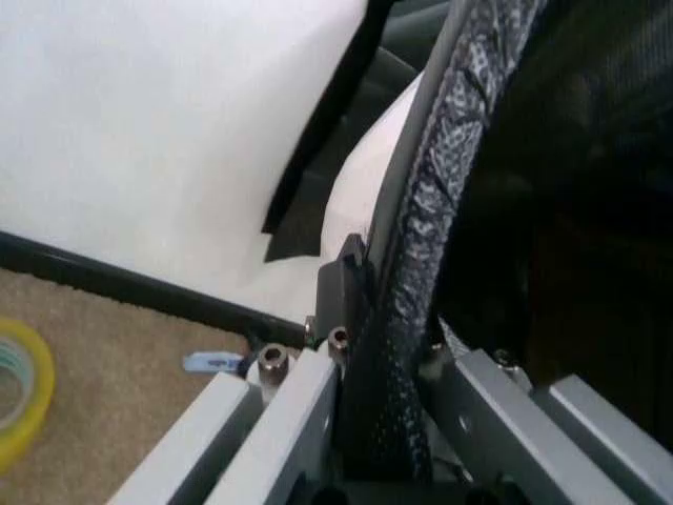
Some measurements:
### What's the straight distance from the surface at (202,91) over to the surface at (107,482)? Report lengths in m. Answer in JSON.
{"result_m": 0.360}

### What's the camera's distance to the surface at (487,420)? Report lengths in m. Answer in JSON.
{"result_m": 0.077}

### What is the depth value of the surface at (302,307)? Report lengths in m. Answer in JSON.
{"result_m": 0.606}

### From the surface at (281,87), how far is the surface at (302,307)? Report lengths in m. Answer in JSON.
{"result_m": 0.318}

### What is the depth value of the surface at (21,279)? Report lengths in m. Answer in JSON.
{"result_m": 0.436}

### The surface at (526,441): more than 0.045 meters from the lens or not? Answer in JSON.
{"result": true}

### please estimate depth for the surface at (202,91)
Report lengths in m. Answer in JSON.
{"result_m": 0.347}

### camera to the surface at (281,87) distance pls
Report lengths in m. Answer in JSON.
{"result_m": 0.362}

